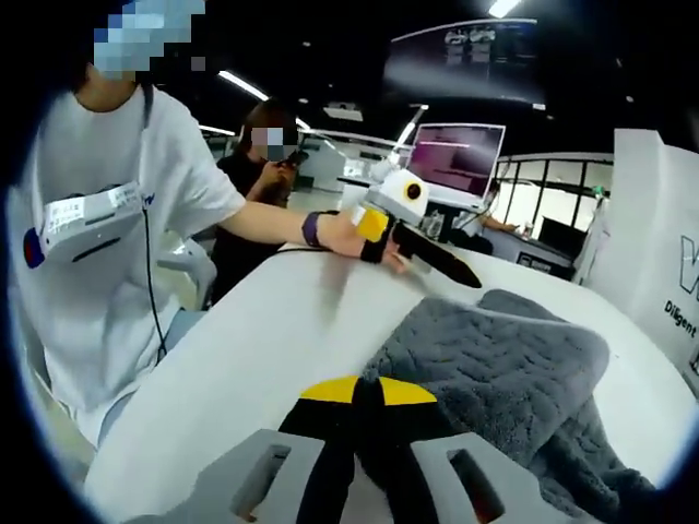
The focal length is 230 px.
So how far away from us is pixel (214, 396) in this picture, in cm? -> Approx. 12.8 centimeters
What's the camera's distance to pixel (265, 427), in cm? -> Approx. 12.4 centimeters
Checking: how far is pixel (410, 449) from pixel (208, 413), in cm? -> Approx. 13.9 centimeters
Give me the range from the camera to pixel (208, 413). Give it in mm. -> Approx. 111 millimeters
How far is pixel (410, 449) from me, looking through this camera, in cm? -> Approx. 6.3 centimeters
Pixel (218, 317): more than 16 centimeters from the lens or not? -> Yes
